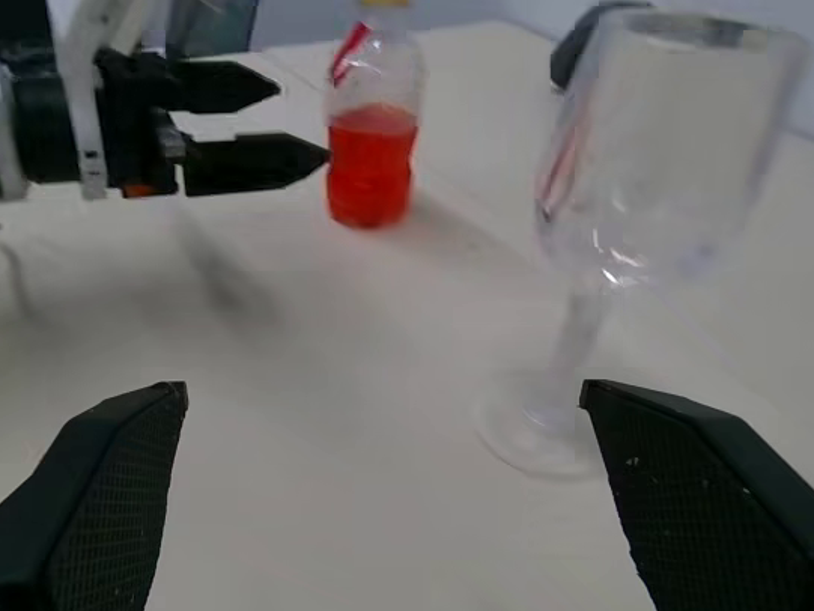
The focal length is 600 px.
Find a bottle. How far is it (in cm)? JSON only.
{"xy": [375, 79], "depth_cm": 34.3}
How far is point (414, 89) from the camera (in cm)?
36.2
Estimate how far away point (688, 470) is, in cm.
7.6
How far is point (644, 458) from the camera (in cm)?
8.6
